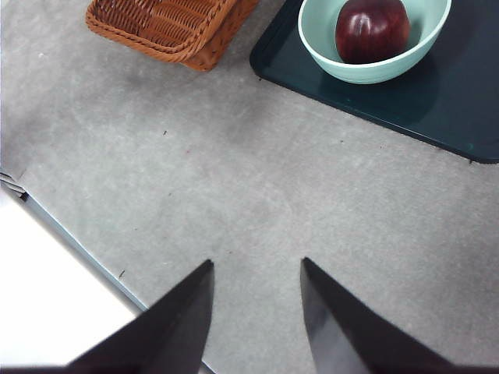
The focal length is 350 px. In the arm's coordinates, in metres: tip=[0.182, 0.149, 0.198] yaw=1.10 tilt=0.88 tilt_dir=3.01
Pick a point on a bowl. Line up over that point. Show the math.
Bowl: pixel (366, 71)
Where the gripper would land: (341, 315)
Error right in the picture ≈ 0.047 m
Error up in the picture ≈ 0.177 m
Picture right, in the arm's axes = (cos(yaw), sin(yaw)) = (cos(1.10), sin(1.10)) = (0.454, 0.891)
Picture up, in the arm's axes = (-sin(yaw), cos(yaw)) = (-0.891, 0.454)
Move = error right · picture right + error up · picture up = 0.047 · (0.454, 0.891) + 0.177 · (-0.891, 0.454) = (-0.136, 0.122) m
New position = tip + move = (0.182, 0.149) + (-0.136, 0.122) = (0.046, 0.271) m
Length of the move = √((-0.136)² + 0.122²) = 0.183 m
Already lined up (within 0.02 m)? 0.183 ≥ 0.02, so no
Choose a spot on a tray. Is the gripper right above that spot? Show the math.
Tray: pixel (437, 109)
Where the gripper would land: (341, 315)
Error right in the picture ≈ 0.098 m
Error up in the picture ≈ 0.162 m
Picture right, in the arm's axes = (cos(yaw), sin(yaw)) = (cos(1.10), sin(1.10)) = (0.454, 0.891)
Picture up, in the arm's axes = (-sin(yaw), cos(yaw)) = (-0.891, 0.454)
Move = error right · picture right + error up · picture up = 0.098 · (0.454, 0.891) + 0.162 · (-0.891, 0.454) = (-0.100, 0.161) m
New position = tip + move = (0.182, 0.149) + (-0.100, 0.161) = (0.082, 0.310) m
Length of the move = √((-0.100)² + 0.161²) = 0.190 m
Lined up (within 0.02 m)? 0.190 ≥ 0.02, so no
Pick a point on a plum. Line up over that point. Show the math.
Plum: pixel (373, 29)
Where the gripper would land: (341, 315)
Error right in the picture ≈ 0.057 m
Error up in the picture ≈ 0.214 m
Picture right, in the arm's axes = (cos(yaw), sin(yaw)) = (cos(1.10), sin(1.10)) = (0.454, 0.891)
Picture up, in the arm's axes = (-sin(yaw), cos(yaw)) = (-0.891, 0.454)
Move = error right · picture right + error up · picture up = 0.057 · (0.454, 0.891) + 0.214 · (-0.891, 0.454) = (-0.165, 0.148) m
New position = tip + move = (0.182, 0.149) + (-0.165, 0.148) = (0.017, 0.297) m
Length of the move = √((-0.165)² + 0.148²) = 0.222 m
Already lined up (within 0.02 m)? 0.222 ≥ 0.02, so no
